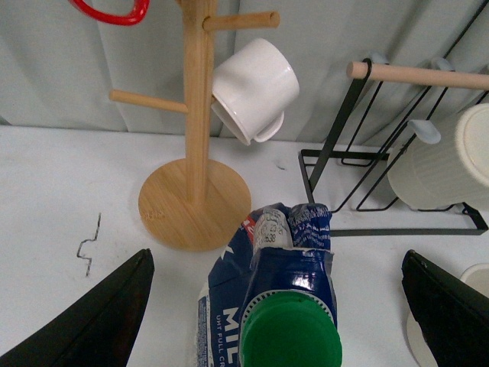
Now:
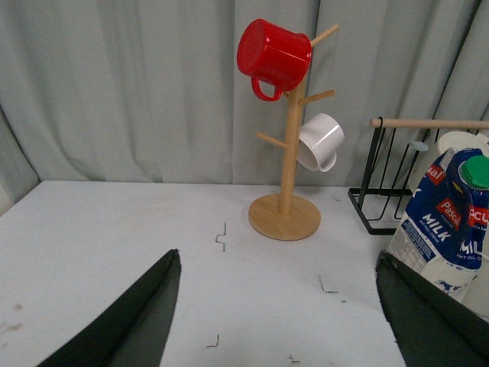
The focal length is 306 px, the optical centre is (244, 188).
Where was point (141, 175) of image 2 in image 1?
out of view
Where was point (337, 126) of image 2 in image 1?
[285, 70]
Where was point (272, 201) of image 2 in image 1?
[181, 174]
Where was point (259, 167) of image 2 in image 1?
[164, 112]
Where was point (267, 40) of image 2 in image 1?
out of view
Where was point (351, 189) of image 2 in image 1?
[303, 152]
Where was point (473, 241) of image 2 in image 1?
out of view
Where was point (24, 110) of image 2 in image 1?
out of view
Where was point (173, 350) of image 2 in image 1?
out of view
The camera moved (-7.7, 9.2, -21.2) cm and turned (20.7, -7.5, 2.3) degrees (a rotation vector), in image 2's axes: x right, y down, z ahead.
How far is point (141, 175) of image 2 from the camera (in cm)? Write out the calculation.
Match in image 1: out of view, so can't triangulate
Depth ≈ 62.3 cm
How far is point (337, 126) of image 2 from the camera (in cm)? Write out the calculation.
Match in image 1: (285, 70)
Lens distortion: small
With the camera's turn undone = (285, 70) rotated by (-20.7, 7.5, -2.3) degrees = (320, 182)
Shift in y = 182 − 126 = 56 px
Pixels from centre = 182 − 188 = -6 px
Depth = (focal length × move down − pixels from centre × move ahead) ÷ shift = (306 × 9.2 − (-6) × (-21.2)) ÷ 56 = (2815.2 − 127.2) ÷ 56 = 2688 ÷ 56 = 48.0 cm
